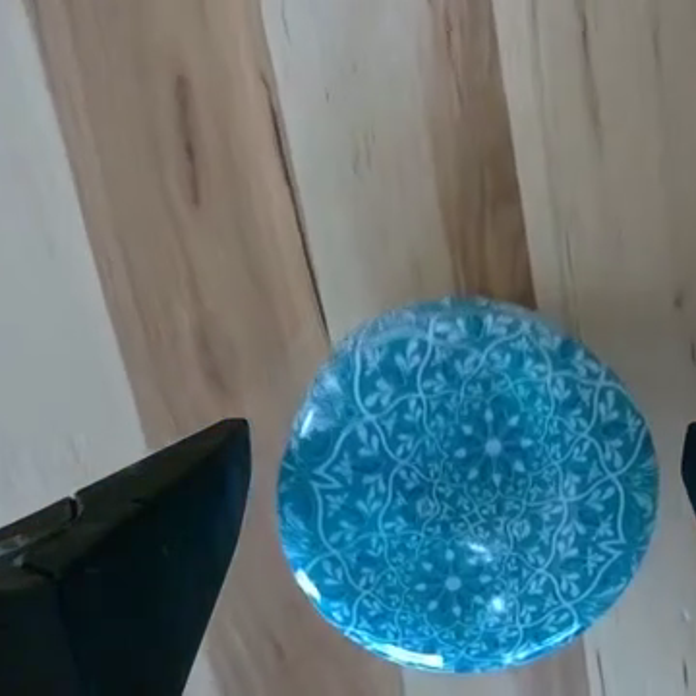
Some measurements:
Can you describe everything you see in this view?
A shiny, round blue object with a pale floral and vine pattern rests on wooden planks in light and brown tones. Dark gripper fingers show at the left and right edges, on either side of the object.
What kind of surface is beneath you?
A wood-plank surface
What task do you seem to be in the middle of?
Picking up or placing a round object
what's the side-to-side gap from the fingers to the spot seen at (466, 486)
left: 0.2 cm
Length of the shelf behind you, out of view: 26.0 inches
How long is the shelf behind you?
The shelf is 26.0 inches long.
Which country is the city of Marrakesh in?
Morocco
